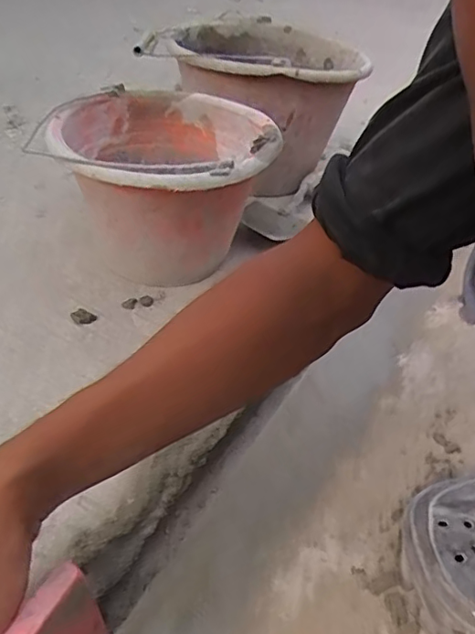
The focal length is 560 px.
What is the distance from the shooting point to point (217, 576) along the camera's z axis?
391 millimetres

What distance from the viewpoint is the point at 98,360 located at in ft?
1.814

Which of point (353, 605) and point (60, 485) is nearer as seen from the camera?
point (60, 485)

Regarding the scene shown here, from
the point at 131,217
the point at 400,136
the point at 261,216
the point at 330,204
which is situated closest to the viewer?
the point at 400,136

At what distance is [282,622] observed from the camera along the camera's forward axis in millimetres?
364

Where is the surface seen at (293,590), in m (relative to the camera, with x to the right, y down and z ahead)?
(0.038, 0.186, 0.381)

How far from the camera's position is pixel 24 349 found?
1.803ft

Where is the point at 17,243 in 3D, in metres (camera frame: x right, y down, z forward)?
(-0.266, -0.088, 0.681)

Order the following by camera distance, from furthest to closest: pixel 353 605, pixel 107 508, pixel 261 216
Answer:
1. pixel 261 216
2. pixel 107 508
3. pixel 353 605

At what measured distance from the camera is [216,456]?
503 millimetres

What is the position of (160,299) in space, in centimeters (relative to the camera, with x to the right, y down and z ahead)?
(-8.8, -2.0, 64.3)

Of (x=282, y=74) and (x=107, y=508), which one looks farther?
(x=282, y=74)

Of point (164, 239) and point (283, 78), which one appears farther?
point (283, 78)

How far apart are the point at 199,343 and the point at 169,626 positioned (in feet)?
0.606

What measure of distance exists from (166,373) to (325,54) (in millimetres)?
799

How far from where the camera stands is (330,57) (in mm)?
919

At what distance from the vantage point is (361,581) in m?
0.386

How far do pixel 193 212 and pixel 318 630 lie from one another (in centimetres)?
39.4

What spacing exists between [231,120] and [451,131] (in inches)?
18.74

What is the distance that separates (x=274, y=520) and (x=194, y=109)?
510 mm

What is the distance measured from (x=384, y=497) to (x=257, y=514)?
0.335 feet

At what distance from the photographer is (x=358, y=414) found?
0.522 m

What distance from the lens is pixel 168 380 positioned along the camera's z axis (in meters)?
0.331
